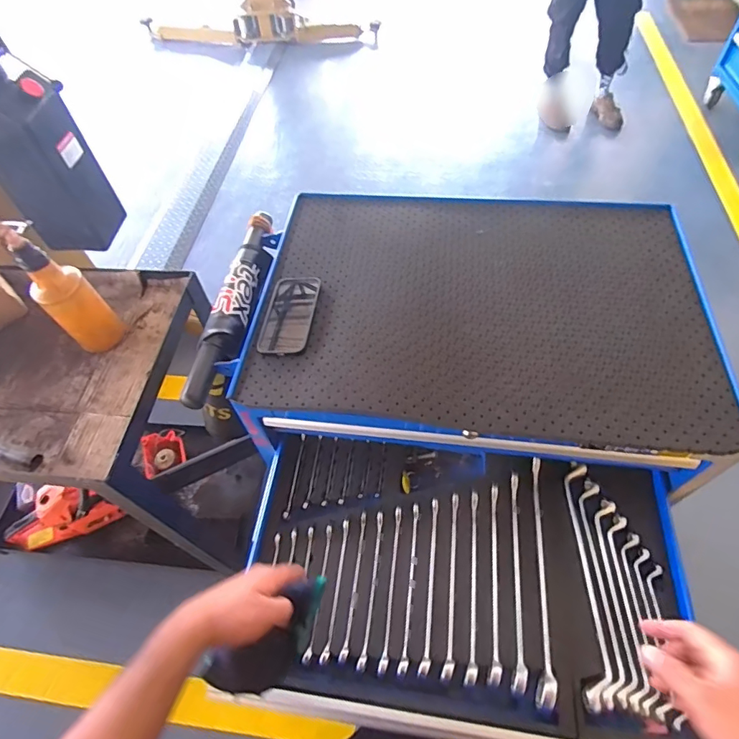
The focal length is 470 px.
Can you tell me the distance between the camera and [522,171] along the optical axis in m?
2.49

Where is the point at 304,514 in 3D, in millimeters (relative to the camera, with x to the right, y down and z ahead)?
(-100, 222, 730)

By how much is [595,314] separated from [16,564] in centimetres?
181.4

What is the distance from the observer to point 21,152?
43.67 inches

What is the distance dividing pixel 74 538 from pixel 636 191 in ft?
9.08

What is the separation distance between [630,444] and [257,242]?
706mm

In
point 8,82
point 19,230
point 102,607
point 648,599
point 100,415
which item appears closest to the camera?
point 648,599

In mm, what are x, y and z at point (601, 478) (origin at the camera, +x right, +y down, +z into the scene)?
(365, 172, 758)

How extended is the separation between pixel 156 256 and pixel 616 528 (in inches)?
87.35

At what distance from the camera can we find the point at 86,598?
4.946 feet

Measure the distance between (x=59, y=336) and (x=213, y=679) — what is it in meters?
0.74

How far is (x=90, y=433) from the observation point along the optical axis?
2.697ft

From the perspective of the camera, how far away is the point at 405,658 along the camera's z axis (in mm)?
621

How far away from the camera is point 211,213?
7.967 ft

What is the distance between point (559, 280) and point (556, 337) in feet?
0.39

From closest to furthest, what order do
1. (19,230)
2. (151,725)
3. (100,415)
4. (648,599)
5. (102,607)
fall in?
(151,725) < (648,599) < (19,230) < (100,415) < (102,607)

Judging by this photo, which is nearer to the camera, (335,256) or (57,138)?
(335,256)

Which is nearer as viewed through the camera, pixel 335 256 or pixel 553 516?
pixel 553 516

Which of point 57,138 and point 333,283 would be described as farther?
point 57,138

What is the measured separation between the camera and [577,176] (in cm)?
242.8

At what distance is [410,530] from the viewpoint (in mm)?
704

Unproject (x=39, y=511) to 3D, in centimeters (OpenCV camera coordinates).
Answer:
(-98.9, 42.5, 141.0)

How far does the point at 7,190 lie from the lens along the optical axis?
122.9 cm
